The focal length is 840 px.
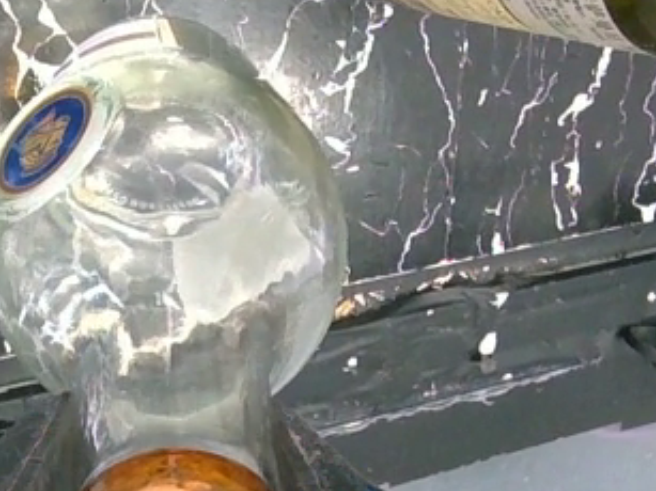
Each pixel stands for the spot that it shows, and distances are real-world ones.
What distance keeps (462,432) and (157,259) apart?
423 millimetres

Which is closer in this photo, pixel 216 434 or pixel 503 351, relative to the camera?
pixel 216 434

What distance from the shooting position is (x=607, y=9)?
0.24 metres

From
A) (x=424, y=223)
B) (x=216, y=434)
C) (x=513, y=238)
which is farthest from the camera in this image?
(x=513, y=238)

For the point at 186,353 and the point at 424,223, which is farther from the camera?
the point at 424,223

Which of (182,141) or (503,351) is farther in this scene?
(503,351)

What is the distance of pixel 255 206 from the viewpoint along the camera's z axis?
0.506ft

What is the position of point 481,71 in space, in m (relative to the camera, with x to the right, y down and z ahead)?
(0.075, -0.086, 0.447)

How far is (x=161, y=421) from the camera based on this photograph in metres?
0.12

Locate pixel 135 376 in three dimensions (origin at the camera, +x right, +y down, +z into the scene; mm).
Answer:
(-32, 22, 134)

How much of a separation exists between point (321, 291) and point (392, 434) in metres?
0.36

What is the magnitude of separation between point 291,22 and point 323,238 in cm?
24.7

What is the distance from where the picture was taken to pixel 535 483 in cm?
58.7

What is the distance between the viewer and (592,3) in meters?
0.24

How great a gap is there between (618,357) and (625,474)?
0.353ft

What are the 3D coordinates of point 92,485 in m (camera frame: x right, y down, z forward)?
(-0.032, 0.033, 0.108)

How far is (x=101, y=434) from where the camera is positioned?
0.12m

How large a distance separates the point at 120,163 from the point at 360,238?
30.6 centimetres

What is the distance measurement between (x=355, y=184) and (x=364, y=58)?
62 millimetres

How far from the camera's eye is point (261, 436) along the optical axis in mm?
128

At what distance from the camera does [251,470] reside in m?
0.12

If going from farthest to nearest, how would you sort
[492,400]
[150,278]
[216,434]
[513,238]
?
[492,400]
[513,238]
[150,278]
[216,434]

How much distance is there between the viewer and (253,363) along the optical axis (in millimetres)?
143
